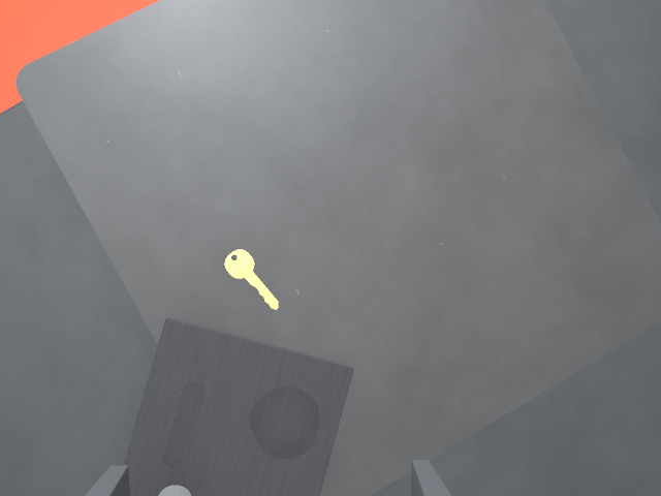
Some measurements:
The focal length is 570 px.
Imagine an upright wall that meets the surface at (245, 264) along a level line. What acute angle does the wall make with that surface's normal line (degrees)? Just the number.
0
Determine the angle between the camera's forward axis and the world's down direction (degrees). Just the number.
7
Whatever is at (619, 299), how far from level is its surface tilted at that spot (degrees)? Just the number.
0
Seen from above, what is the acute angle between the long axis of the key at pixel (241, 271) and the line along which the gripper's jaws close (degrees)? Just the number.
51
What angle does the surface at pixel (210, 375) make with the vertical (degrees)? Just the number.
90
